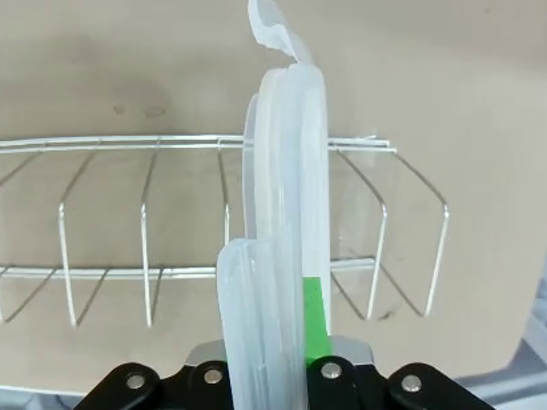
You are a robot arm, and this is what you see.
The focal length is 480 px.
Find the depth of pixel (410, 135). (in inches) Pixel (410, 135) sits about 12.4 inches away.
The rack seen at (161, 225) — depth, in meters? The camera is 0.313 meters from the rack seen at (161, 225).
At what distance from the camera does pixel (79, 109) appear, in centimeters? Maybe 28.1 centimeters.
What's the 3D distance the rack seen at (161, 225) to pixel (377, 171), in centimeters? Just about 14.8 centimeters.
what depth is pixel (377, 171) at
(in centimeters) The depth is 32.1 centimeters.
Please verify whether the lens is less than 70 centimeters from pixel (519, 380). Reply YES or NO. NO
